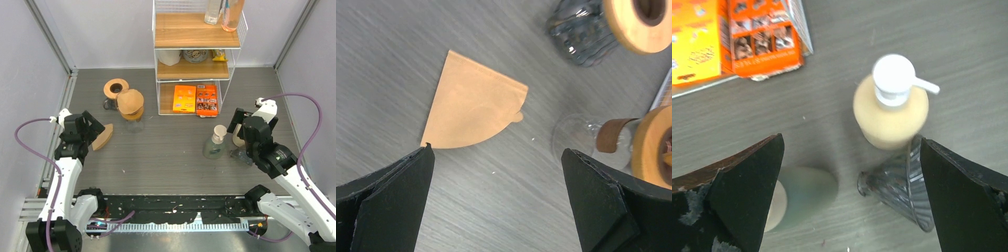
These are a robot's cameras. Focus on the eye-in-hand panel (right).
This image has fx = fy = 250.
Relative to the gripper, the cream pump bottle seen at (x=890, y=115) is on the right.
The fingertips would draw even with the cream pump bottle seen at (x=890, y=115) after a forward move of 6.4 centimeters.
